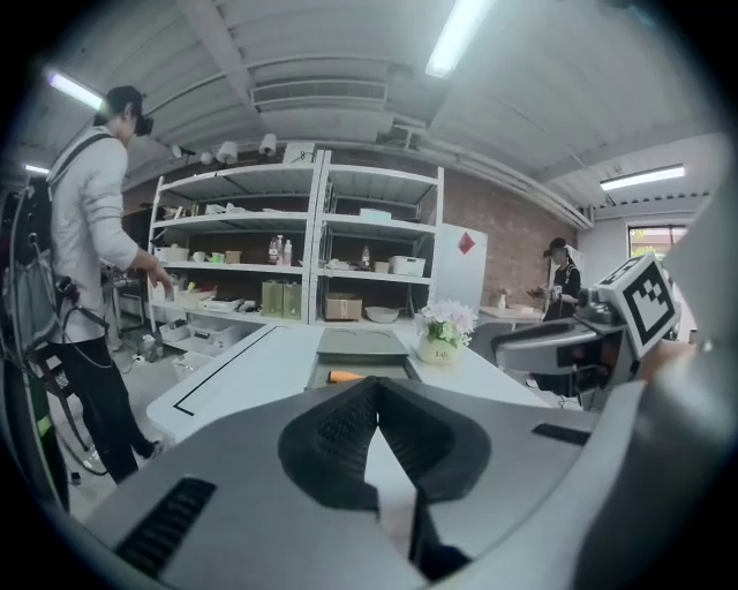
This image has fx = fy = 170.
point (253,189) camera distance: 153.3 cm.
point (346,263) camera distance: 141.1 cm.
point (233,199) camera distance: 166.4 cm.
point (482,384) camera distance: 37.8 cm.
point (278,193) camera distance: 168.0 cm.
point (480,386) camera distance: 36.8 cm.
